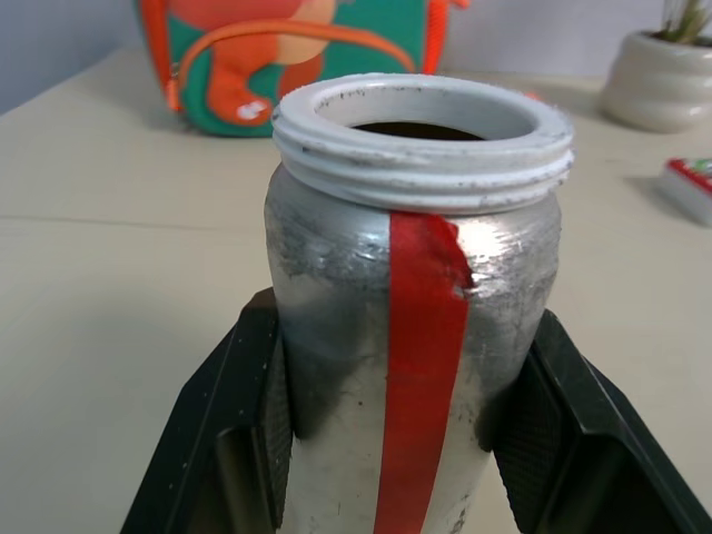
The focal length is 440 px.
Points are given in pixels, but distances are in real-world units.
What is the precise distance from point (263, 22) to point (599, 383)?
1.144 feet

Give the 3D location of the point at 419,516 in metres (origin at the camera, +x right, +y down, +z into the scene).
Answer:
(0.012, 0.045, 0.079)

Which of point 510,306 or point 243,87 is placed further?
point 243,87

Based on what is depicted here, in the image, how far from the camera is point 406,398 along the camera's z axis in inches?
2.46

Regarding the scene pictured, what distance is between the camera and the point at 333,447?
2.84 inches

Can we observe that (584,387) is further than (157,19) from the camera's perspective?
No

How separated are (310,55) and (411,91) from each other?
11.82 inches

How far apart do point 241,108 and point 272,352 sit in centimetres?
32.4

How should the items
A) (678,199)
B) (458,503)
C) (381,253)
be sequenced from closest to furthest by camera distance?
(381,253), (458,503), (678,199)

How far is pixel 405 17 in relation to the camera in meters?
0.345

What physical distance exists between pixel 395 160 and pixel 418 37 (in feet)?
1.156

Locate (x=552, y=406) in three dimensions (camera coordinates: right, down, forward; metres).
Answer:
(0.027, 0.019, 0.061)

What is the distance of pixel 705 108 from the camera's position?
0.413 metres

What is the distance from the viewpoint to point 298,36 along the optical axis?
333 millimetres

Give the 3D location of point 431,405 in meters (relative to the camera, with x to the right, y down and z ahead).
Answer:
(0.011, 0.020, 0.063)

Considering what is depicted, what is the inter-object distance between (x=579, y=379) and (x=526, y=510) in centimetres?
2.3

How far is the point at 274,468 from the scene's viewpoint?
2.55 inches

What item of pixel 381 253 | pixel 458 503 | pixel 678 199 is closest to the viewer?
pixel 381 253

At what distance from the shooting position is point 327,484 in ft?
0.261

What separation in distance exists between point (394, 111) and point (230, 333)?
0.046 m

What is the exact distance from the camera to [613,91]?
447 mm

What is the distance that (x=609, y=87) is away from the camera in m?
0.454
